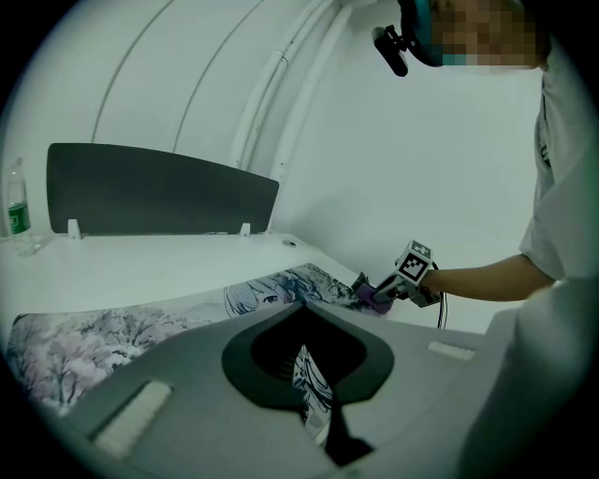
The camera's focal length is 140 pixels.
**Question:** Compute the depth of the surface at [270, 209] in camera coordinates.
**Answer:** 60.8 cm.

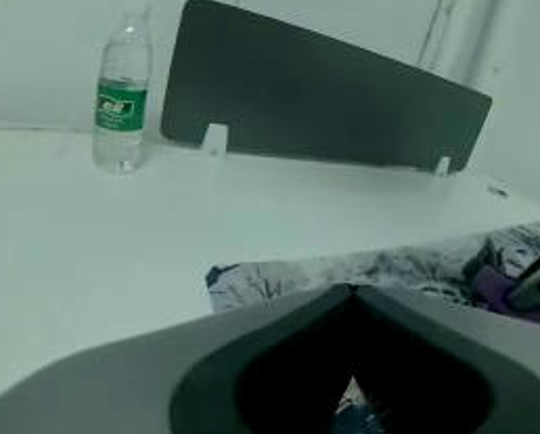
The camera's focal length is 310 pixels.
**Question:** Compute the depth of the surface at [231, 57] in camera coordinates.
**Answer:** 46.9 cm.

